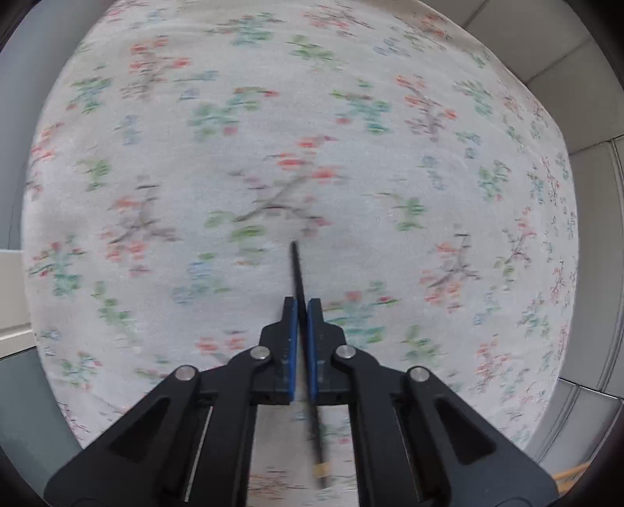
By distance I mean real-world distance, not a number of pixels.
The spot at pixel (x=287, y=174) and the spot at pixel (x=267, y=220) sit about 2.6 centimeters from each other.
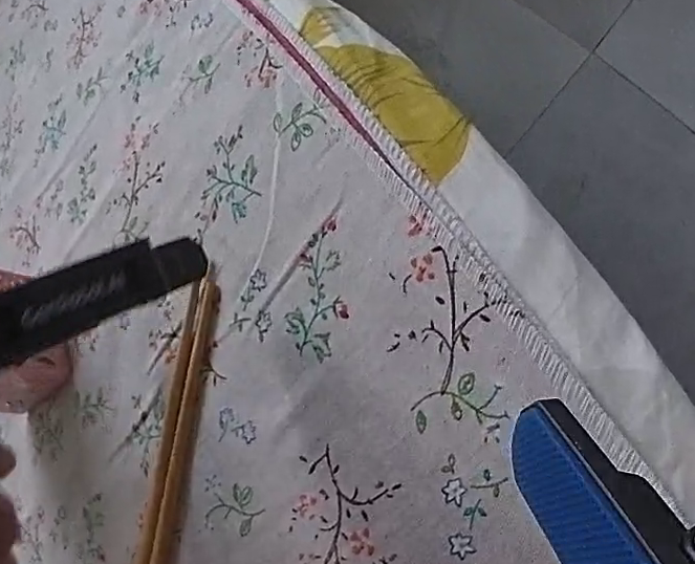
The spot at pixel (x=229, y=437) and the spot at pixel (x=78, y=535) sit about 14.1 centimeters from each other.
